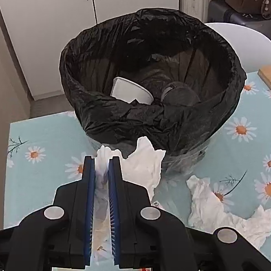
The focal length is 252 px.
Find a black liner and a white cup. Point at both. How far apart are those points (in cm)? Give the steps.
Black liner: pixel (151, 77), depth ≈ 49.3 cm
White cup: pixel (130, 90), depth ≈ 43.2 cm
Gap in the image plane ≈ 5.8 cm
Depth gap = 49.3 - 43.2 = 6.1 cm
Straight-line distance = √(gap in the image plane² + depth gap²) = √(5.8² + 6.1²) = 8.4 cm
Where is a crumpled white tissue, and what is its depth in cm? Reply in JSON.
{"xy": [143, 163], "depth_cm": 14.1}
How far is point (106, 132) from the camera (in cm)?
27.5
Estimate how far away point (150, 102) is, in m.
0.438
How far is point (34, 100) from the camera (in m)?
1.694
